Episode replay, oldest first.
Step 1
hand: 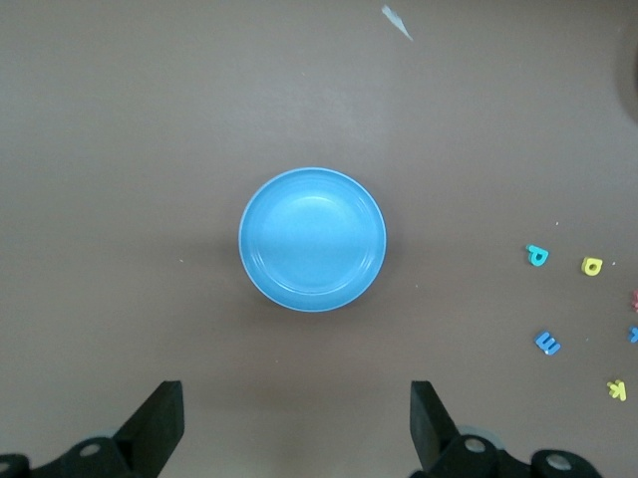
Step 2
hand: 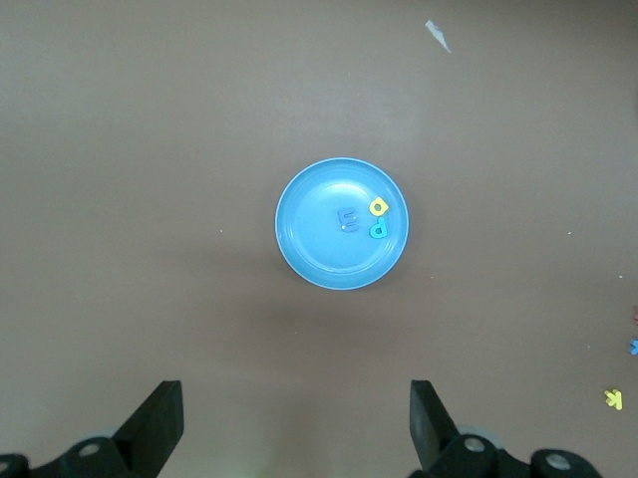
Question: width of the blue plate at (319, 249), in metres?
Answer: around 0.198 metres

